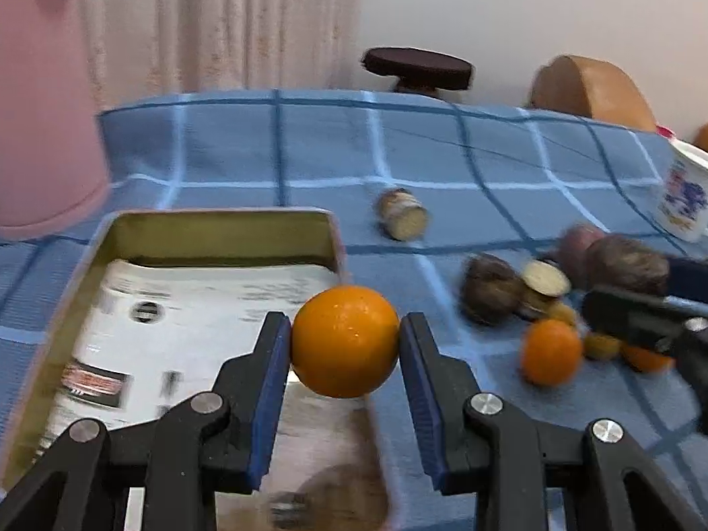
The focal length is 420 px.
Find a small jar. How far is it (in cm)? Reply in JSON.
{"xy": [402, 217], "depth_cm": 31.6}
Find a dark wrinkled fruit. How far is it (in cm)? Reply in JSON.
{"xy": [623, 263], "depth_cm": 12.9}
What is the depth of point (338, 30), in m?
2.27
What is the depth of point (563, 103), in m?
1.48
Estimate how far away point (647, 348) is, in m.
0.10
